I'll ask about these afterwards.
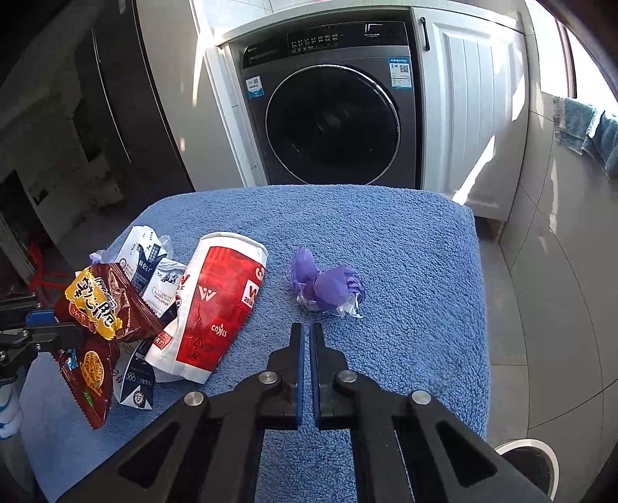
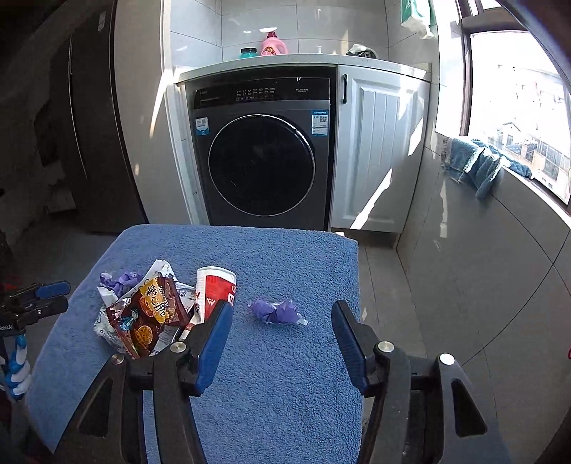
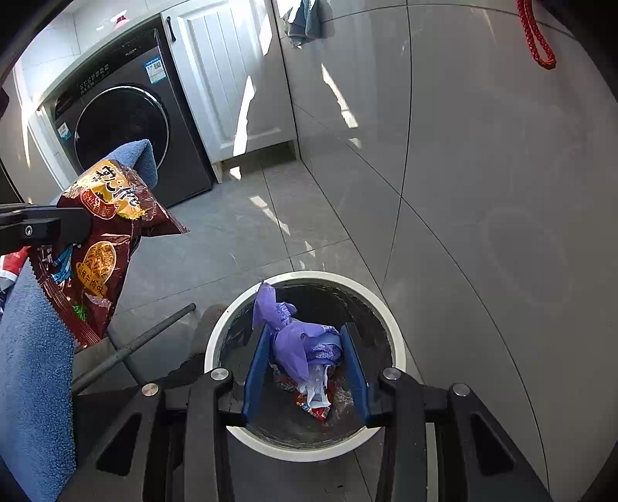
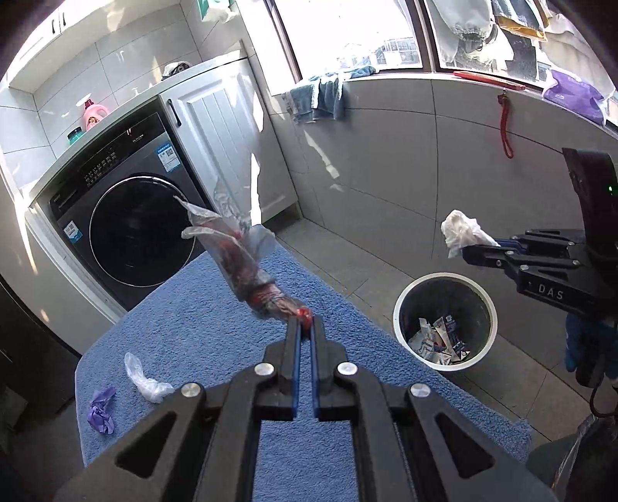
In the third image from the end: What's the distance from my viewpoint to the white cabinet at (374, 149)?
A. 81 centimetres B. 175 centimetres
A

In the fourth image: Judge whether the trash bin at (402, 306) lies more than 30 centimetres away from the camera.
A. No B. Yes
B

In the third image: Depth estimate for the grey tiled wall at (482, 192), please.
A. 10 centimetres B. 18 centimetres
B

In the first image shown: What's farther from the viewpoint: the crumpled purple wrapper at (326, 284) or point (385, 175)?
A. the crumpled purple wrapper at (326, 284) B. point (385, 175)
B

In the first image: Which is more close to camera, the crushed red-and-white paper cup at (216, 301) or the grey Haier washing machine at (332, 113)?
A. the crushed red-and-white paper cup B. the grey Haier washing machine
A

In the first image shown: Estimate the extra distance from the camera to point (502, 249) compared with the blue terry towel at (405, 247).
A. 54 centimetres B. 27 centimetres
A

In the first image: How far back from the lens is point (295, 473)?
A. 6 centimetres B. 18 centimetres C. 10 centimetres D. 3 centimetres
C

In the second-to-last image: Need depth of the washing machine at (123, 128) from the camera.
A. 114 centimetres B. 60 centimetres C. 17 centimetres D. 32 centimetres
B

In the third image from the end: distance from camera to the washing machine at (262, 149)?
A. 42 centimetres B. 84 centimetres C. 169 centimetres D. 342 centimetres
B

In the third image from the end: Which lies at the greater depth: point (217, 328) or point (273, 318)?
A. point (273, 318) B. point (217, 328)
A

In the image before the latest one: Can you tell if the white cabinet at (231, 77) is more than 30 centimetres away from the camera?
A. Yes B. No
A

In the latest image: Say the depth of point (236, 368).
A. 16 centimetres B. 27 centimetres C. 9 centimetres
B

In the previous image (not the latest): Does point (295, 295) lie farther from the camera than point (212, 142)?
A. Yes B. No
B

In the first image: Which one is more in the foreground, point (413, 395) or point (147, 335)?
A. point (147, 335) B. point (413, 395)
B

